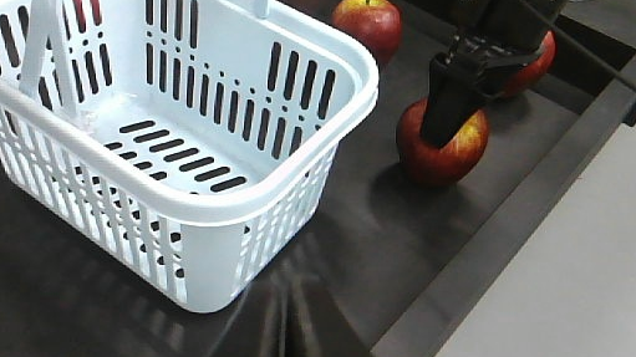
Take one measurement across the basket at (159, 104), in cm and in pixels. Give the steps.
Real size ≈ 25.2 cm
Edge pixels: (23, 189), (304, 15)
Apparent size = √((304 - 23)² + (189 - 15)²) = 331 px
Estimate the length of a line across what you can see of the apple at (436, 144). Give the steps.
Real size ≈ 7.2 cm
Edge pixels: (396, 136), (482, 154)
Apparent size = √((482 - 396)² + (154 - 136)²) = 88 px
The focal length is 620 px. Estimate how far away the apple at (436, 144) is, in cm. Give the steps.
Depth = focal length · real size / apparent size = 620 · 7.2 / 88 = 50.7 cm
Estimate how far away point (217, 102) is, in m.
0.55
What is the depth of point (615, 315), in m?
1.27
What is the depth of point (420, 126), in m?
0.51
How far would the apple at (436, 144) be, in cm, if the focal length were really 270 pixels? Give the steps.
Depth = focal length · real size / apparent size = 270 · 7.2 / 88 = 22.1 cm
